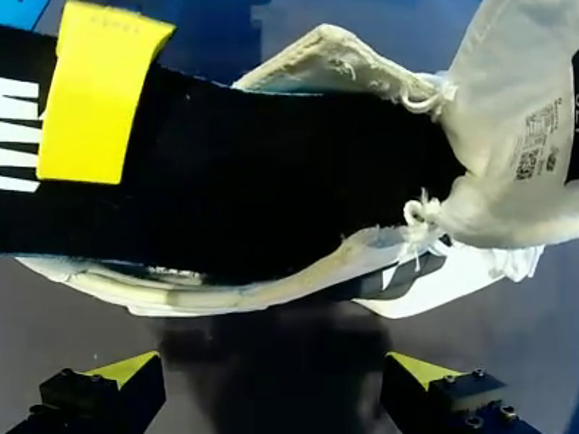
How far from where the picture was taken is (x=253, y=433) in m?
0.15

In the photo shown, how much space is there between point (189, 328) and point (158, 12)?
27.5 cm

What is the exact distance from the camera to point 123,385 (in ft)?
0.24

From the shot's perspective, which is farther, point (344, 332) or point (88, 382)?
point (344, 332)

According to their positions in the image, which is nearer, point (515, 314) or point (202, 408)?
point (202, 408)

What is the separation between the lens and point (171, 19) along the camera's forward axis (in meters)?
0.22

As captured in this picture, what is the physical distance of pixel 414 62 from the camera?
225mm

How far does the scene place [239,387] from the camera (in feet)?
0.53

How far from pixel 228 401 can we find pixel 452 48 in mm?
343

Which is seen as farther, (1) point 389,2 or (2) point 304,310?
(1) point 389,2

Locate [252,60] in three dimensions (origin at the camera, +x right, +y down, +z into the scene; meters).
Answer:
(-0.027, -0.120, 0.214)

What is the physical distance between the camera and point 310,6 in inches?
9.21

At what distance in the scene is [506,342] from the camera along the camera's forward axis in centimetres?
17.5

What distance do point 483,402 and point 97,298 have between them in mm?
207

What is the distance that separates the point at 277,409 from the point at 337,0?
0.34m

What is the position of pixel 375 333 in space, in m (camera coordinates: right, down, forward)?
(0.053, 0.070, 0.173)

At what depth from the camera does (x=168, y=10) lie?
22.7 cm
